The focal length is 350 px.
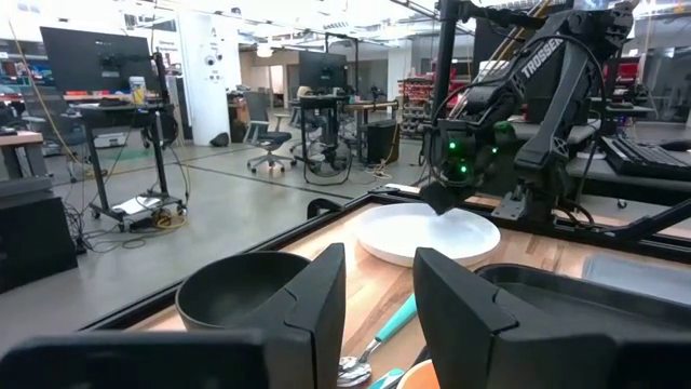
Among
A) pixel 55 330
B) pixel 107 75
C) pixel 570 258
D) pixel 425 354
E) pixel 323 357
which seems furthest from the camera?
pixel 107 75

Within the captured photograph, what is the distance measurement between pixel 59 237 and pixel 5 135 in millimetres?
714

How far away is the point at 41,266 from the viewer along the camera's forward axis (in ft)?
7.12

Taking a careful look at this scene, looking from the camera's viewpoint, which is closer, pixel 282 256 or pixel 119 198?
pixel 282 256

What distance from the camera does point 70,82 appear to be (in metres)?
2.51

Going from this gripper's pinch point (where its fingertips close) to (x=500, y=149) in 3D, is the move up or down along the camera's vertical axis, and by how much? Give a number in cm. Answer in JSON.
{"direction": "up", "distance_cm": 10.0}

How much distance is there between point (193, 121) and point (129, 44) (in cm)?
326.6

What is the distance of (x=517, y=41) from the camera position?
43.46 inches

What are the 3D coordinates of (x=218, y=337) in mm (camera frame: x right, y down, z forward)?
(-13, 14, 35)

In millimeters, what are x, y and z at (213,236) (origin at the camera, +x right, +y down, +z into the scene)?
(-1112, 314, 2864)

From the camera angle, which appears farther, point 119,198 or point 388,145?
point 388,145

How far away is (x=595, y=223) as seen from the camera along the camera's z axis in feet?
2.23

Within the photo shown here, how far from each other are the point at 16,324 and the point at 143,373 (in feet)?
8.30

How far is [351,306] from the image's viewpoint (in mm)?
455

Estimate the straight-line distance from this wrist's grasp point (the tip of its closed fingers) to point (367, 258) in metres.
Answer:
0.48

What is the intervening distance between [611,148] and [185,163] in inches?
209.55

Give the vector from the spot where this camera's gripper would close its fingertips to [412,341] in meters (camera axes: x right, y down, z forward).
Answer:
(0.062, 0.142, 0.280)

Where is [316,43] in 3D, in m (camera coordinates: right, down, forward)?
(-0.510, -2.463, 5.576)

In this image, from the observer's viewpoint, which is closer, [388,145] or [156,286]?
[156,286]

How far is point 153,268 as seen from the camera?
7.719ft

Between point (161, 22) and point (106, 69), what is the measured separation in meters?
3.46

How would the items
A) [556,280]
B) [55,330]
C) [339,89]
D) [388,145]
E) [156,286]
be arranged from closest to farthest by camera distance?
[556,280]
[55,330]
[156,286]
[339,89]
[388,145]

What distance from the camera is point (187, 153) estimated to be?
18.913 ft

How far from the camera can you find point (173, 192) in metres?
3.57

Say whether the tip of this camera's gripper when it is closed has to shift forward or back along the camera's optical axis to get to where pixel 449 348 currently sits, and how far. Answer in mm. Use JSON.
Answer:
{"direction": "back", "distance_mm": 33}

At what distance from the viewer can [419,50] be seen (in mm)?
5289

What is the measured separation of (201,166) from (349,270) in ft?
16.50
